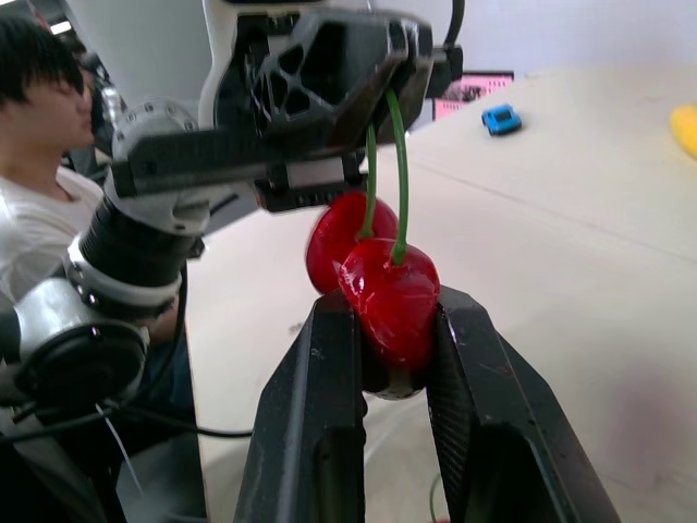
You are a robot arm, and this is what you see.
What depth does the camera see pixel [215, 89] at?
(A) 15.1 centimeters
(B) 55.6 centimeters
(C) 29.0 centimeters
A
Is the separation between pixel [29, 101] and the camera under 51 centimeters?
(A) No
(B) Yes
A
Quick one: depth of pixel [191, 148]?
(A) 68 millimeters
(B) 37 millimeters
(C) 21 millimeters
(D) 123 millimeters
D
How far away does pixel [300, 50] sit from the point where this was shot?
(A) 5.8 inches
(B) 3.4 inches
B
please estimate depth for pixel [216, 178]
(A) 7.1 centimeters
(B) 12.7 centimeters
B
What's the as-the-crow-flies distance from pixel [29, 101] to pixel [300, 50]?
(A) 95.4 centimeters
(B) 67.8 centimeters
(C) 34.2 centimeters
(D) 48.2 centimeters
A
